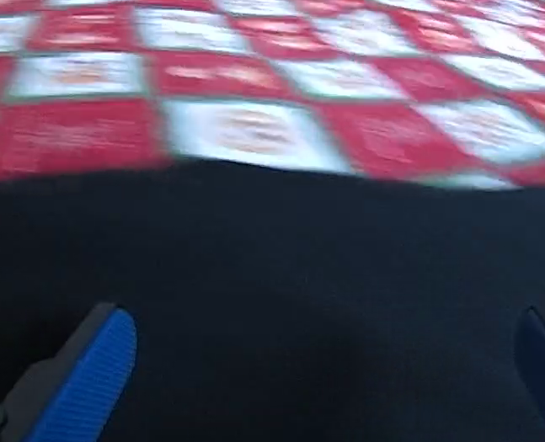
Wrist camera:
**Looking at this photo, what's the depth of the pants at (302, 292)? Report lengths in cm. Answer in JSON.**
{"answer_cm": 16.9}

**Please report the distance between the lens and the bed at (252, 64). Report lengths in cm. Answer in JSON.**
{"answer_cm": 37.6}

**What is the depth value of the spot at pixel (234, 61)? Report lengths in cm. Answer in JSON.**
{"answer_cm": 37.1}

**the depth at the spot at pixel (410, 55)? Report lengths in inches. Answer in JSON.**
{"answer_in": 17.6}

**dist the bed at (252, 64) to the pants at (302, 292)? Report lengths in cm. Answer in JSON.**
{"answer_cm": 25.1}

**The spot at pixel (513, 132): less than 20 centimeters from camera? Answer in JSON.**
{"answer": false}

